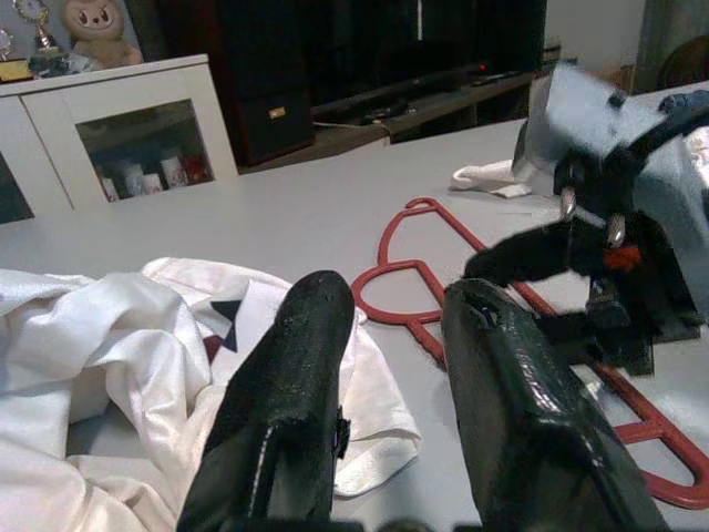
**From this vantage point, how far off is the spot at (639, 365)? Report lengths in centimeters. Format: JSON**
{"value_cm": 18.7}

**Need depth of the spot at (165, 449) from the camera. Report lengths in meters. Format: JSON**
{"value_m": 0.186}

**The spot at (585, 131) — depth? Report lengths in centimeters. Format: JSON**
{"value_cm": 15.6}

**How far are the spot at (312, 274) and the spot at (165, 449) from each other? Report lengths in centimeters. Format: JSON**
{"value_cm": 13.1}

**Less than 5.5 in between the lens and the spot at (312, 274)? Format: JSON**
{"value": true}

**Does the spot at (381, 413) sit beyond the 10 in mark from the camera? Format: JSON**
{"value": false}

